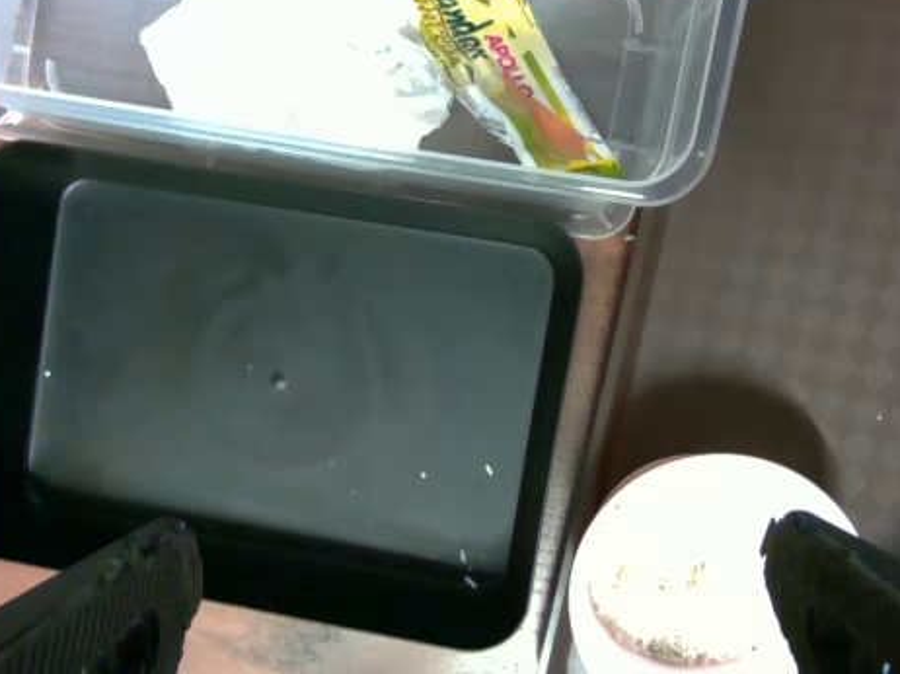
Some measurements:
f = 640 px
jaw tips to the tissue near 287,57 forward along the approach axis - 9 in.
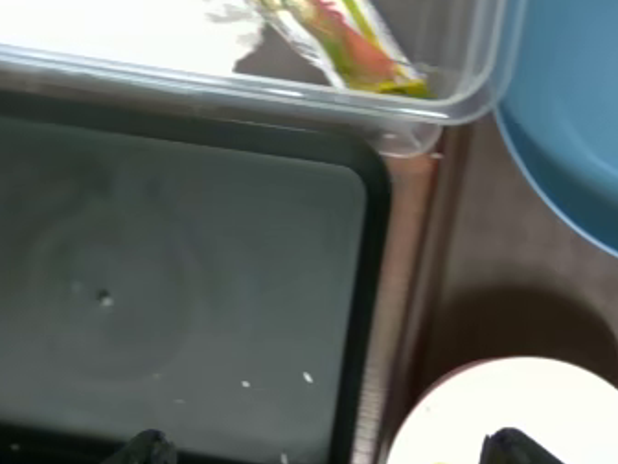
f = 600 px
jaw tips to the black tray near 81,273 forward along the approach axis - 8 in.
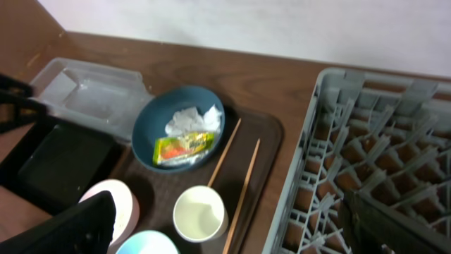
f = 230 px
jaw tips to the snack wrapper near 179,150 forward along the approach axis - 12 in.
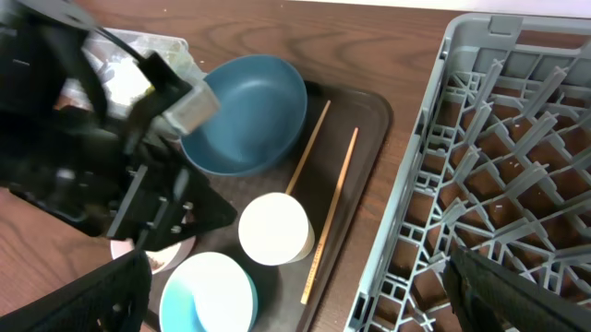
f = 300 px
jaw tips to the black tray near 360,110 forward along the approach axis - 14 in.
